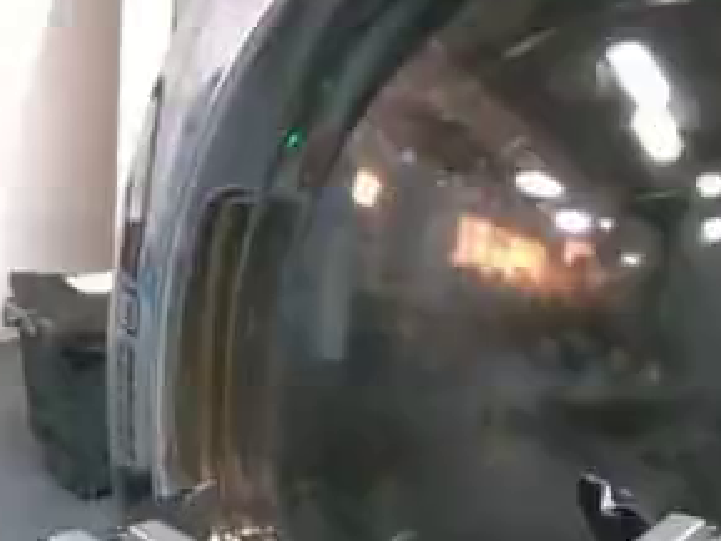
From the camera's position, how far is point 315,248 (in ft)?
1.21

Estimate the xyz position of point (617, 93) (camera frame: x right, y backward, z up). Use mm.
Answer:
(88, -286, 61)

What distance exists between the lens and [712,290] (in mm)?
265

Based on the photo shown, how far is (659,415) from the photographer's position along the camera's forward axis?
0.914 ft

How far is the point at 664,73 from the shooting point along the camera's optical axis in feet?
0.91

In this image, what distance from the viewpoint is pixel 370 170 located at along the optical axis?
13.97 inches

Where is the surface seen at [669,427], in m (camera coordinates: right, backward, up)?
(0.104, -0.276, -0.053)

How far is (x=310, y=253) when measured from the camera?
369 mm

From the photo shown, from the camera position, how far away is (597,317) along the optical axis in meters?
0.29

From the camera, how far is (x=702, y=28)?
10.72 inches

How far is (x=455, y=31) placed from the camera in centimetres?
31.1
